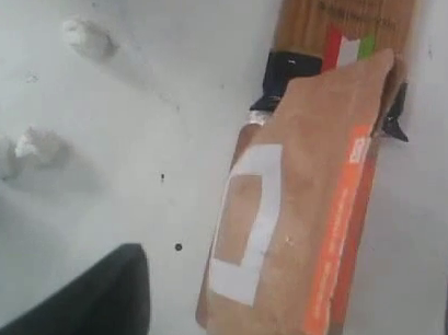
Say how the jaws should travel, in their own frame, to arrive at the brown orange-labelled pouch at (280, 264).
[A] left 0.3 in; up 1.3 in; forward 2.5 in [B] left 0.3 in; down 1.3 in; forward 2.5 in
[B]
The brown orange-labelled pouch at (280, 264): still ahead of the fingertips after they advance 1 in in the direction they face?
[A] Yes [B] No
[A]
